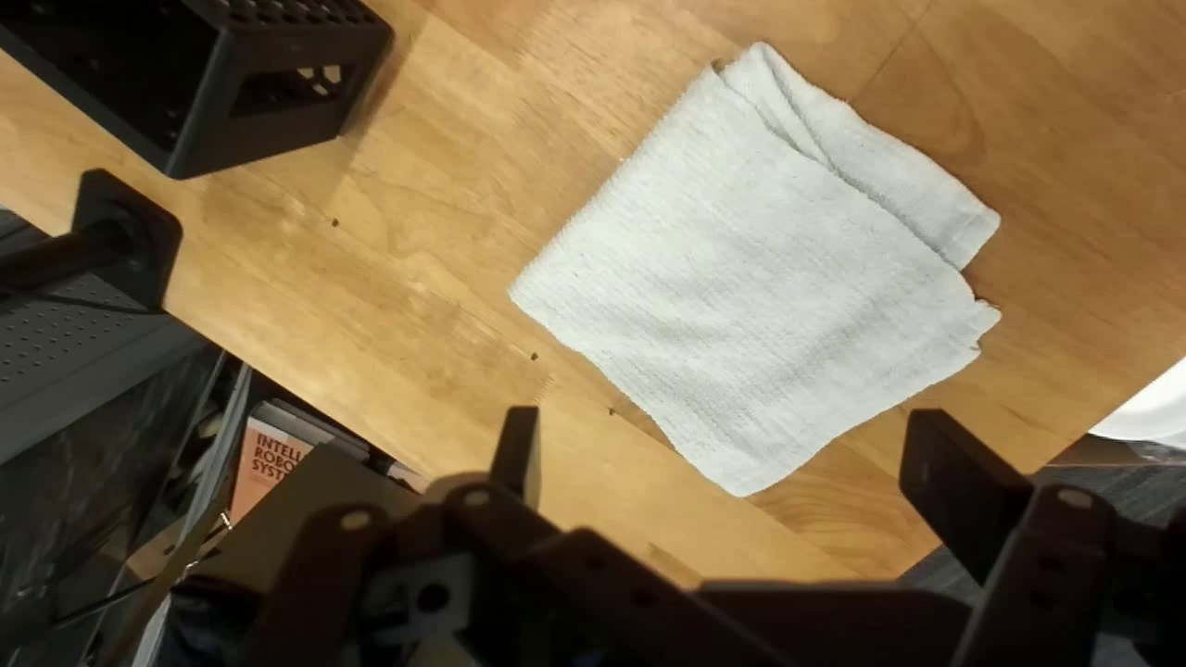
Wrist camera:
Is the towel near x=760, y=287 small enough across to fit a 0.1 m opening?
no
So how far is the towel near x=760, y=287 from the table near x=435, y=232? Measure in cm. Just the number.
20.8
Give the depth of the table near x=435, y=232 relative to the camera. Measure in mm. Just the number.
440
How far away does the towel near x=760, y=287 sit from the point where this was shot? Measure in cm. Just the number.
40.7
